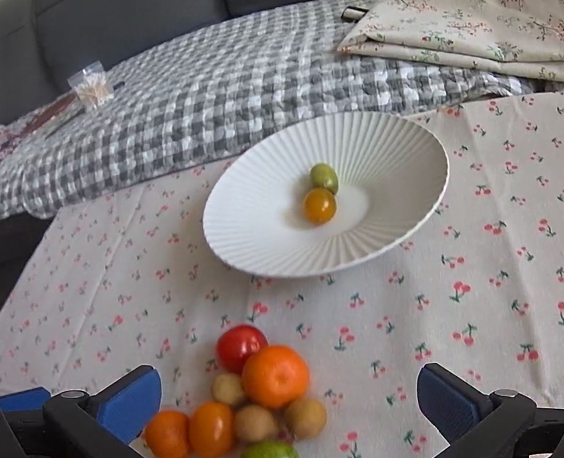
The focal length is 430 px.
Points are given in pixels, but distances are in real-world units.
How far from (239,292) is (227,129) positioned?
239 millimetres

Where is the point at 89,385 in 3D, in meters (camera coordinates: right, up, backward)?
(-0.174, -0.136, -0.336)

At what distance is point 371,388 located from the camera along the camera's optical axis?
0.250 meters

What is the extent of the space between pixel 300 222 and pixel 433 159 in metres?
0.130

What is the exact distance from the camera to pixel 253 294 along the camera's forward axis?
0.345 m

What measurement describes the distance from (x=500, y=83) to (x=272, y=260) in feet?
1.008

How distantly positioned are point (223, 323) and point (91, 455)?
10.79 inches

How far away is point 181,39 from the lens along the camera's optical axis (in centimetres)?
89.2

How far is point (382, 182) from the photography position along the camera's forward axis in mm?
372

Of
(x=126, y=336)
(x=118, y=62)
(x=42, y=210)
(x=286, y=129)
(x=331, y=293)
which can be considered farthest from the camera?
(x=118, y=62)

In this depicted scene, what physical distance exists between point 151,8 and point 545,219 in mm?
988

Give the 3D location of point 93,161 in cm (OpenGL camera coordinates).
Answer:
(-27.8, 10.3, -58.4)

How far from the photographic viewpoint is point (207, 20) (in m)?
0.935

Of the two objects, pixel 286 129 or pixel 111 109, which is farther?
pixel 111 109

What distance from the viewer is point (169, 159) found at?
0.538 m

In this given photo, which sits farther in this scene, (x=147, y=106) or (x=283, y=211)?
(x=147, y=106)

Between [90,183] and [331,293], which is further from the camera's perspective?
[90,183]

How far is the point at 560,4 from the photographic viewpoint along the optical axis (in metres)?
0.406

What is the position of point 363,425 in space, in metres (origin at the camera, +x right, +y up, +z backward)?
(0.048, -0.117, -0.233)

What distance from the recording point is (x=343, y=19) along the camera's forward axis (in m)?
0.645

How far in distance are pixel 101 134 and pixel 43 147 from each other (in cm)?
19.2

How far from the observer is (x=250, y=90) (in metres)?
0.520

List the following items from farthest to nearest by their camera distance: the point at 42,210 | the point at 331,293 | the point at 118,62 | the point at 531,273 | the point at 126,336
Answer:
the point at 118,62 → the point at 42,210 → the point at 126,336 → the point at 331,293 → the point at 531,273
